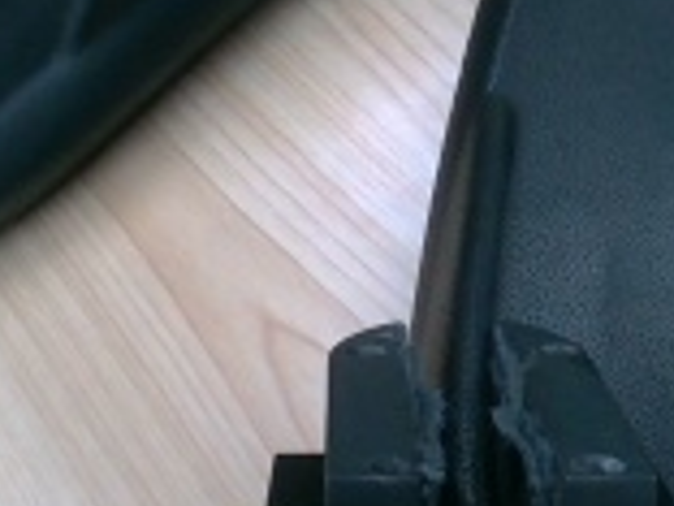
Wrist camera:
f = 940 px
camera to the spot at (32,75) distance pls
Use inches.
approximately 7.3 in
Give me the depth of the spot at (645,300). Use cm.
approximately 15.6 cm
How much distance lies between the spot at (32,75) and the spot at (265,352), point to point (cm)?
approximately 6.9 cm
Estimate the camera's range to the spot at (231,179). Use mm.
approximately 193 mm
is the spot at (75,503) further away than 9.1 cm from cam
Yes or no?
yes
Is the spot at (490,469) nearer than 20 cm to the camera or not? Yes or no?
yes
